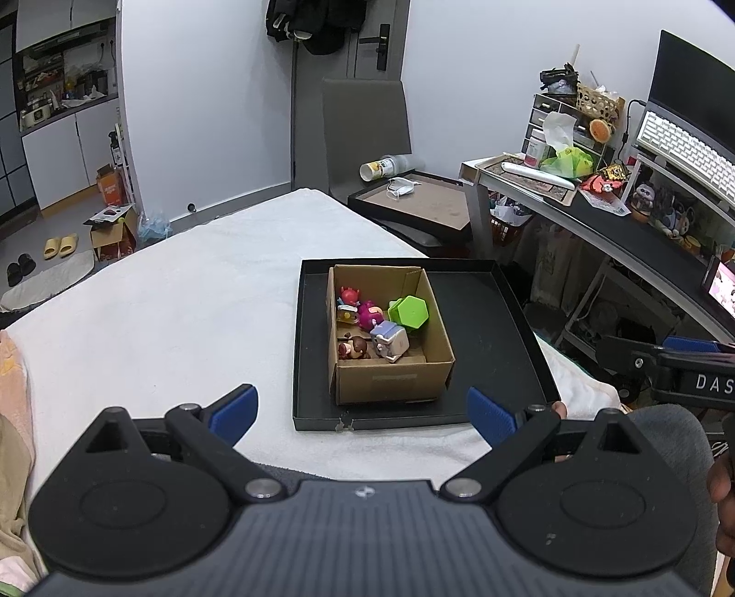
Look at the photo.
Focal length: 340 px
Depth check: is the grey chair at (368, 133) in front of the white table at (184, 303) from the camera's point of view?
No.

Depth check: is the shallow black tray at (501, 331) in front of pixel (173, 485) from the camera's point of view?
No.

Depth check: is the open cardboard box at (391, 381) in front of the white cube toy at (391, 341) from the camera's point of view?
Yes.

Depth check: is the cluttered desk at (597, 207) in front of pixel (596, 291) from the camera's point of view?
Yes.

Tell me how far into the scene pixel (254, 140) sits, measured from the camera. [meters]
1.63m.

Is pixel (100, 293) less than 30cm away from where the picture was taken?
No.

